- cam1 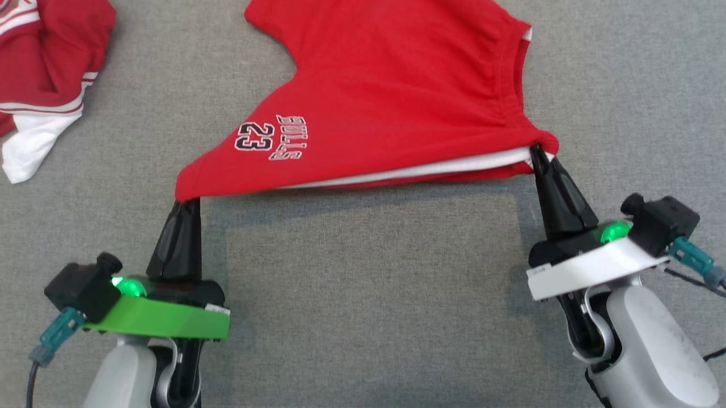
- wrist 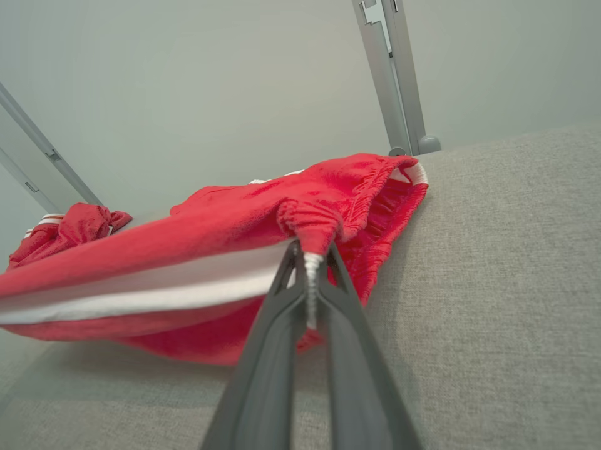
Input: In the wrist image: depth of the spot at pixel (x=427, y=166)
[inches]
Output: It's roughly 11.4 inches from the lens.
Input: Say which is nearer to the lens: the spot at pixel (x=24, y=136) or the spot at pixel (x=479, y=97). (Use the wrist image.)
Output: The spot at pixel (x=479, y=97), I think.
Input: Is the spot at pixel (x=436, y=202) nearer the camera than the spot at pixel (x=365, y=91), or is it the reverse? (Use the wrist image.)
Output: The nearer one is the spot at pixel (x=436, y=202).
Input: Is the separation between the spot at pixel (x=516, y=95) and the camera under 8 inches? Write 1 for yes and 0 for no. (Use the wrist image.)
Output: 0
